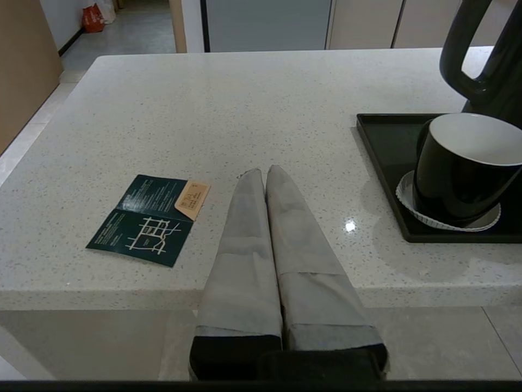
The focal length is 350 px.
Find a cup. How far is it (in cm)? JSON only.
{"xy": [467, 164], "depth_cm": 30.7}
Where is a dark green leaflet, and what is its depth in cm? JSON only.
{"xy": [147, 221], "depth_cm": 39.1}
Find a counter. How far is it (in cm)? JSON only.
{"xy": [236, 98], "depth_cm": 60.4}
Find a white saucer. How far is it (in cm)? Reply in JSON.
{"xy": [482, 221], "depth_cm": 36.3}
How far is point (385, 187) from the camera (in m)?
0.423
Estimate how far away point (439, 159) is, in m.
0.327
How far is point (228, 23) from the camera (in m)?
1.663
